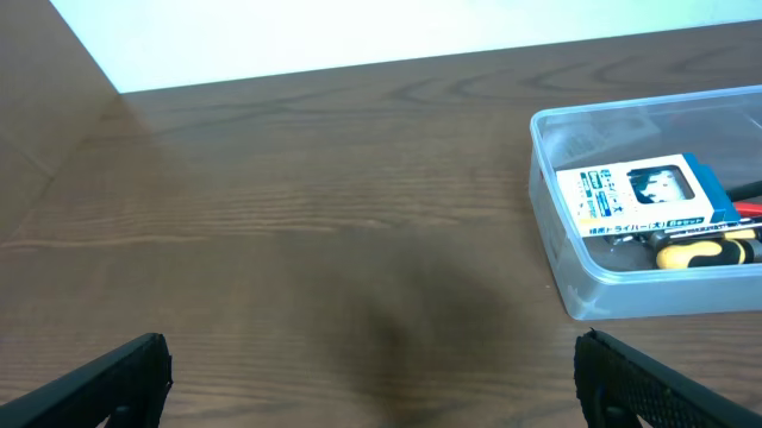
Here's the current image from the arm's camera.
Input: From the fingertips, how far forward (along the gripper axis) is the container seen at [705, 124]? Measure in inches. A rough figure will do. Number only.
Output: 12
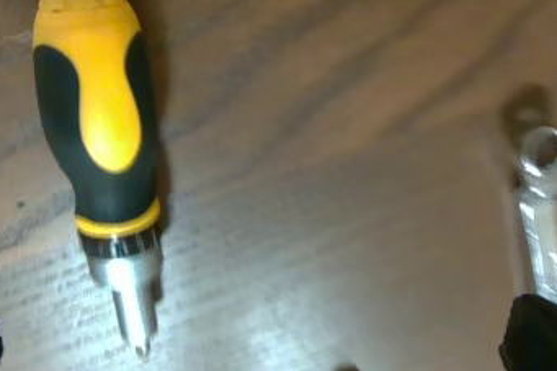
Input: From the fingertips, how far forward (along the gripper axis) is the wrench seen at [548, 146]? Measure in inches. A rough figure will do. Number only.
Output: 3
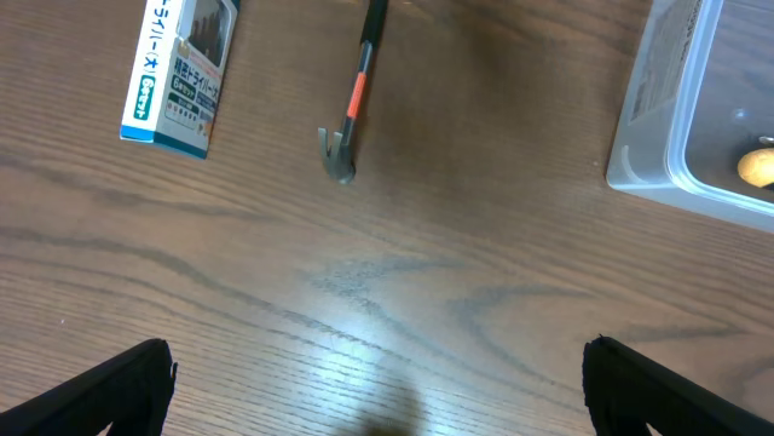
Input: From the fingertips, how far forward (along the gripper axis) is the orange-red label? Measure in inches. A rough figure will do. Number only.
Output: 8
